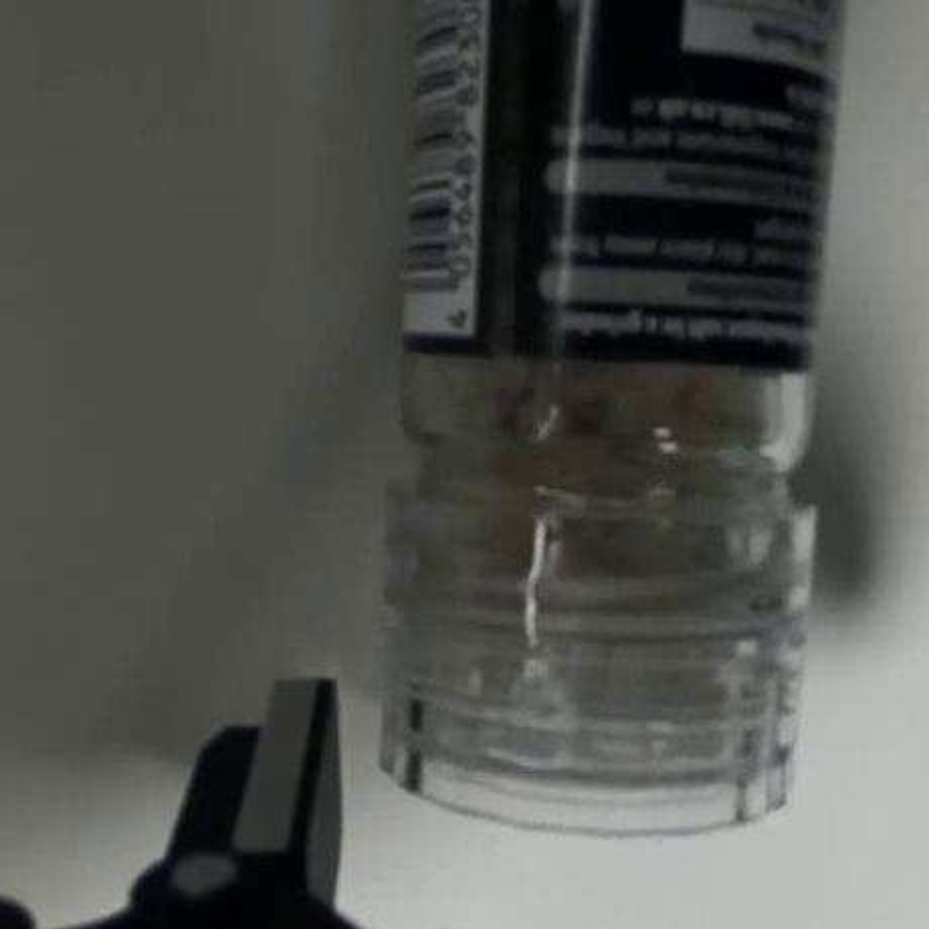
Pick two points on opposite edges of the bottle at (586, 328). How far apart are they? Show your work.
Real size ≈ 3.7 cm
Edges: (404, 318), (809, 341)
Size in the image = √((809 - 404)² + (341 - 318)²) = 406 px
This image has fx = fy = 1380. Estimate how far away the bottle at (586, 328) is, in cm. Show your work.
Distance from the camera = focal length · real size / size in the image = 1380 · 3.7 / 406 = 12.6 cm
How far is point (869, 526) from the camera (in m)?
0.185
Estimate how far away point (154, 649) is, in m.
0.150
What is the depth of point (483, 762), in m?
0.128
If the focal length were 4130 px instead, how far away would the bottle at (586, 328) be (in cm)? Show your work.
Distance from the camera = focal length · real size / size in the image = 4130 · 3.7 / 406 = 37.6 cm
